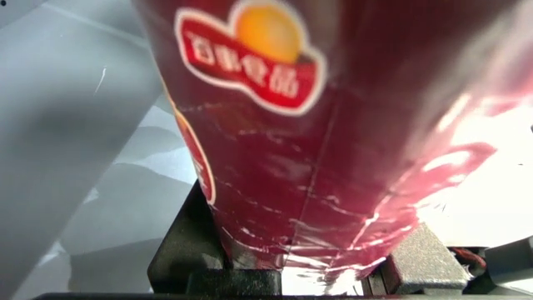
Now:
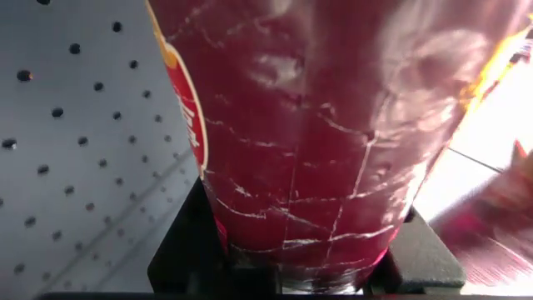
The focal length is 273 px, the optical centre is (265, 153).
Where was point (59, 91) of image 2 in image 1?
out of view
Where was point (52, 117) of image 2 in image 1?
out of view
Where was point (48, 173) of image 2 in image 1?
out of view
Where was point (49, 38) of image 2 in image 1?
out of view
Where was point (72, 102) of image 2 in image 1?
out of view
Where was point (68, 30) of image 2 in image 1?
out of view
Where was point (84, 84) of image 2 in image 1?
out of view
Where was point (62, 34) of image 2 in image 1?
out of view
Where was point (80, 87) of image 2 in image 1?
out of view
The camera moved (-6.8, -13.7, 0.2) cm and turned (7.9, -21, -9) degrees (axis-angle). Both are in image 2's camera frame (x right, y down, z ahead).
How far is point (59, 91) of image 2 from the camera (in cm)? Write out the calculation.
In image 1: out of view, so can't triangulate
Estimated depth ≈ 14.1 cm
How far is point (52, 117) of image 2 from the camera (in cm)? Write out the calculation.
In image 1: out of view, so can't triangulate
Estimated depth ≈ 14.4 cm
